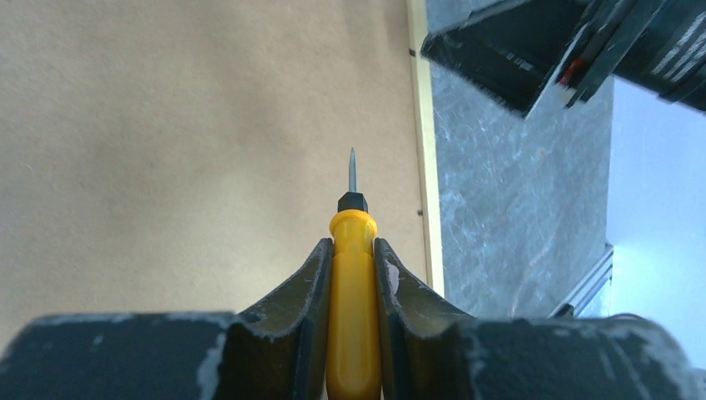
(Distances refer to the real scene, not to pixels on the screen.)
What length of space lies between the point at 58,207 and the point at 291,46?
0.483 ft

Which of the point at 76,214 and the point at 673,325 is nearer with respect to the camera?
the point at 76,214

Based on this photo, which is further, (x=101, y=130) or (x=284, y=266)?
(x=284, y=266)

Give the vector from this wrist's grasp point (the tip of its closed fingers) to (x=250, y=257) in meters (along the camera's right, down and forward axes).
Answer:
(-0.065, 0.016, 0.074)

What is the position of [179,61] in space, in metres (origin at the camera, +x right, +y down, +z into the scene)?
(-0.091, -0.071, 0.182)

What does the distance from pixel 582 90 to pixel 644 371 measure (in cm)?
21.1

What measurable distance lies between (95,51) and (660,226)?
0.82 metres

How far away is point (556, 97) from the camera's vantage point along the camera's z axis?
0.47 meters

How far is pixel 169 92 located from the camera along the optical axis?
18.1 cm

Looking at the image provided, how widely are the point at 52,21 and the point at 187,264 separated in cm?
12.6

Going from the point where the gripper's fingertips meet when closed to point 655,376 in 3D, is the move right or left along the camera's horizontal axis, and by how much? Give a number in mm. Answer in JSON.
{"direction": "right", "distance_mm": 28}

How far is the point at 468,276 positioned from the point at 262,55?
12.23 inches

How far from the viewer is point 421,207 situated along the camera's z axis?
318mm

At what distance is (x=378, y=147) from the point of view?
0.28 meters

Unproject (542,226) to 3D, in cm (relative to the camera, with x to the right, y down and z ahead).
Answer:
(25.7, 3.5, 50.0)

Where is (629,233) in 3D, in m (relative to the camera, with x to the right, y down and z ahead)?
(0.517, 0.062, 0.680)

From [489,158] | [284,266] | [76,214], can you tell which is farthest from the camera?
[489,158]

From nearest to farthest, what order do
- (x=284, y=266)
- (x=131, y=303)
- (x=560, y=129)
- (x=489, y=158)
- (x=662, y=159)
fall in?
(x=131, y=303), (x=284, y=266), (x=489, y=158), (x=560, y=129), (x=662, y=159)

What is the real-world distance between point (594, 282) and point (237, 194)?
0.71m

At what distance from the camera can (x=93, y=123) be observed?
16.4 centimetres

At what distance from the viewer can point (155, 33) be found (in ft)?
0.57

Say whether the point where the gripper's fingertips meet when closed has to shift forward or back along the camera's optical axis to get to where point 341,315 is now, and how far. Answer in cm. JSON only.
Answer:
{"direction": "back", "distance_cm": 5.2}

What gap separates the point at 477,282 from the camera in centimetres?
41.4

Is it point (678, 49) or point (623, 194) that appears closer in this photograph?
point (678, 49)

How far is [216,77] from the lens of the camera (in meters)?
0.19

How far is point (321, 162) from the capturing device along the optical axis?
0.806 ft

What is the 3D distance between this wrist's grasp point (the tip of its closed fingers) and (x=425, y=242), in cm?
19.0
